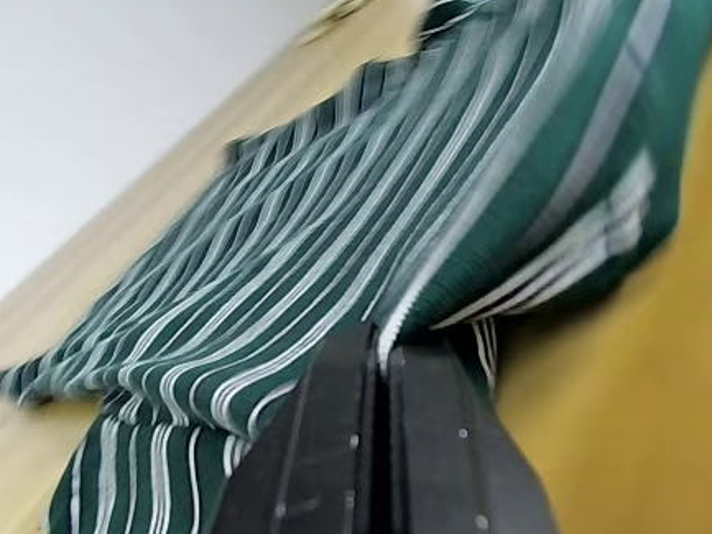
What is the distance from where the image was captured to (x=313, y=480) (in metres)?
0.059

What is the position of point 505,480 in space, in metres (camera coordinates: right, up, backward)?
(0.018, -0.025, -0.058)

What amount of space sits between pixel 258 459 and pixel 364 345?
2.7 cm

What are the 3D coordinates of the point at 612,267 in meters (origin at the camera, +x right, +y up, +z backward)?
(0.057, 0.000, -0.108)

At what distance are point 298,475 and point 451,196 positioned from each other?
4.79 inches

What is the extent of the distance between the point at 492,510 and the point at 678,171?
0.325 feet

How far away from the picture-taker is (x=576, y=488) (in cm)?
9.4

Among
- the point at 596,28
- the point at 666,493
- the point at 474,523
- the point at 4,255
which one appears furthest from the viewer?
the point at 4,255

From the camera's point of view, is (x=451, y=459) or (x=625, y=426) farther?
(x=625, y=426)

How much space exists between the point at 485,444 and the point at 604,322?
0.192ft

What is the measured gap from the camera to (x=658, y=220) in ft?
0.359

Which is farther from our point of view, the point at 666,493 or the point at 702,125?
the point at 702,125

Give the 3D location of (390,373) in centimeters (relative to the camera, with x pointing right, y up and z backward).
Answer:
(0.6, -1.7, -7.8)

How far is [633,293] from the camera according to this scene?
0.106 metres

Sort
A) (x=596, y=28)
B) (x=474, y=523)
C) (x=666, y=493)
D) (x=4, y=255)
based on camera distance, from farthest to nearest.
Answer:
(x=4, y=255), (x=596, y=28), (x=666, y=493), (x=474, y=523)

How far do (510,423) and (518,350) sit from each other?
16mm

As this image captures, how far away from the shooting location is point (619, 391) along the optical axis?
0.102m

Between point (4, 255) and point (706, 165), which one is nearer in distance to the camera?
point (706, 165)

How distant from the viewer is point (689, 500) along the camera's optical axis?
82 millimetres

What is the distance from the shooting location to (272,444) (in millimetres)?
65

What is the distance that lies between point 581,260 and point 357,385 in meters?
0.063

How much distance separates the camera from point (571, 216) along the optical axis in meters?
0.106

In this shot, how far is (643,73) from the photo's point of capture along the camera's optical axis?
11.3 cm
